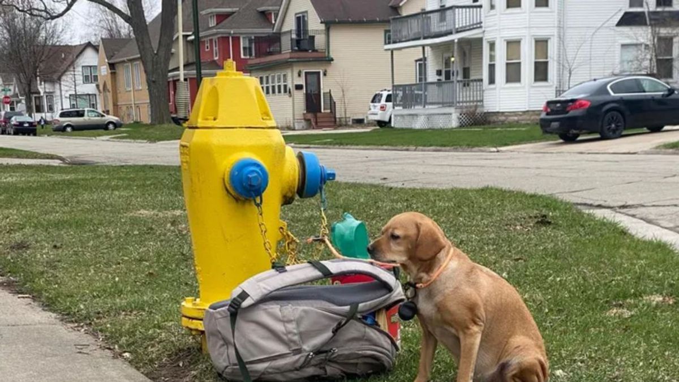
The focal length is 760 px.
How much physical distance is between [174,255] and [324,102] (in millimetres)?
37345

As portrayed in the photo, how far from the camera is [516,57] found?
2977cm

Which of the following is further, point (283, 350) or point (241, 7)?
point (241, 7)

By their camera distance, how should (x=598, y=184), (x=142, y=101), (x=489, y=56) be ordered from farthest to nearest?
(x=142, y=101)
(x=489, y=56)
(x=598, y=184)

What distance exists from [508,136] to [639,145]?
5228 millimetres

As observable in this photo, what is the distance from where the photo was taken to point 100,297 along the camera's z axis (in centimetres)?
532

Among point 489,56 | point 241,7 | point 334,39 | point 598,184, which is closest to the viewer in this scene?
point 598,184

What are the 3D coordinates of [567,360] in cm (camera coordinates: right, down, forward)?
(114, 84, 377)

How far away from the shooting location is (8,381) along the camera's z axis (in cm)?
384

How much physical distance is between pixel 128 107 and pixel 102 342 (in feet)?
219

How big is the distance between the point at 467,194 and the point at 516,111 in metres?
21.4

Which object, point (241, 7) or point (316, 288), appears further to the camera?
point (241, 7)

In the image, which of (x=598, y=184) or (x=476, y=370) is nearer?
(x=476, y=370)

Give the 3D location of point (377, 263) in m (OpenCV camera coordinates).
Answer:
(0.18, 0.35, 3.70)

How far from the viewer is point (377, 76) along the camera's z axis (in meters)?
44.3

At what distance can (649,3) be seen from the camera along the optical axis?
2953cm

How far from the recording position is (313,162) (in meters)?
4.27

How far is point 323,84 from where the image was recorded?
43.8 m

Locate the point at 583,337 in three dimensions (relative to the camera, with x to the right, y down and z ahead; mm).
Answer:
(1324, 794, 4105)

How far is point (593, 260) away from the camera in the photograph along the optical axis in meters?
5.77

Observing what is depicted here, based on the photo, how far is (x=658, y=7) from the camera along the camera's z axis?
97.0 feet

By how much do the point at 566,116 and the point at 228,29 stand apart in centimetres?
3581

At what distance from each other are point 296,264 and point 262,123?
0.77 meters
